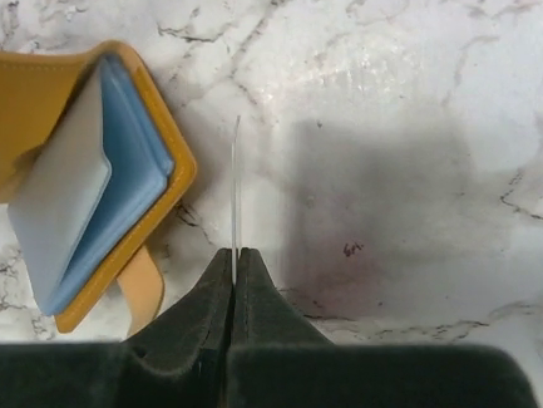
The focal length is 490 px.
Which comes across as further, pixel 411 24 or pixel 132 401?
pixel 411 24

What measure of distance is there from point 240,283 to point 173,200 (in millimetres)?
69

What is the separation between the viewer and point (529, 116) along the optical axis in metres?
0.14

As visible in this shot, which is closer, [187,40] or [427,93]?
[427,93]

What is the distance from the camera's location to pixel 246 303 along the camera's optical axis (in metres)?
0.10

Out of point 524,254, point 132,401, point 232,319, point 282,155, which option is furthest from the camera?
point 282,155

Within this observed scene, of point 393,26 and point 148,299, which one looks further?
point 148,299

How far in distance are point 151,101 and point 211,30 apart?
0.112 feet

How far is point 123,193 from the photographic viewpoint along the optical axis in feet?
0.57

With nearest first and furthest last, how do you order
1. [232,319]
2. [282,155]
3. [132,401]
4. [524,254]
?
[132,401] < [232,319] < [524,254] < [282,155]

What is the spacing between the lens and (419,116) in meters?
0.15

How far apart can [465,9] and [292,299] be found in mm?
112

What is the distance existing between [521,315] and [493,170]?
45 millimetres

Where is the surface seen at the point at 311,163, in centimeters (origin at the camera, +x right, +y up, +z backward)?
(1.4, 1.4, -17.2)

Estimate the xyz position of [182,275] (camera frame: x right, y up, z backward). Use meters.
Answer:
(-0.037, -0.030, -0.206)

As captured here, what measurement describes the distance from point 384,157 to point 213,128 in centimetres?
6.6

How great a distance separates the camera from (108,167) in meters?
0.17

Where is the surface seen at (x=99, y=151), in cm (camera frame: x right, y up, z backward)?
(-6.2, 1.9, -17.5)

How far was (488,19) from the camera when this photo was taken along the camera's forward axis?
5.54 inches

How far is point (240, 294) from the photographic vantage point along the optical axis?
10.5cm

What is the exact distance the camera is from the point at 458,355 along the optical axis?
3.4cm

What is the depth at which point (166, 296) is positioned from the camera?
0.21m

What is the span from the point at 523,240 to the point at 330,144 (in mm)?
66
